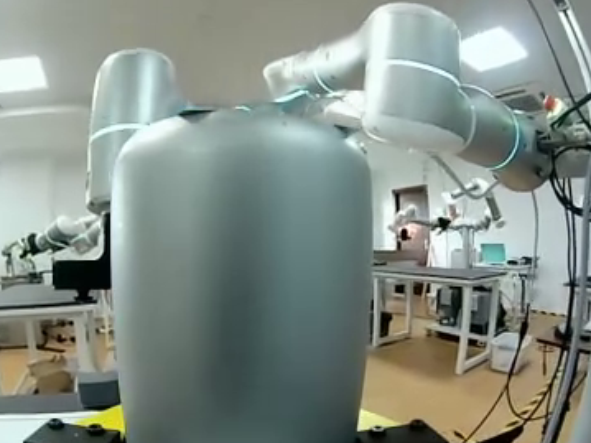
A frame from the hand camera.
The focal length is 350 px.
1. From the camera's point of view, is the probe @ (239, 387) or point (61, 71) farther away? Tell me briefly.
point (61, 71)
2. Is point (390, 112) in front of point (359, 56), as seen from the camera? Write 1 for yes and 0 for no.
1
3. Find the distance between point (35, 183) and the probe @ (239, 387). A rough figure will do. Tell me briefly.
About 17 feet, straight-line.
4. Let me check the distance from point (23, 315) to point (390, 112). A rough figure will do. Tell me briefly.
approx 5 feet
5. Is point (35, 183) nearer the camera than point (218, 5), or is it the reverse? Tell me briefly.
Point (218, 5) is closer to the camera.
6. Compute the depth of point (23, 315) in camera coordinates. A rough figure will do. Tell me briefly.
Somewhere near 4 feet.
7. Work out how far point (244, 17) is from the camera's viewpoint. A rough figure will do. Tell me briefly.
Maybe 7 feet.
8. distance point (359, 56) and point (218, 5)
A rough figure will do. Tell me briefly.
7 feet or so.
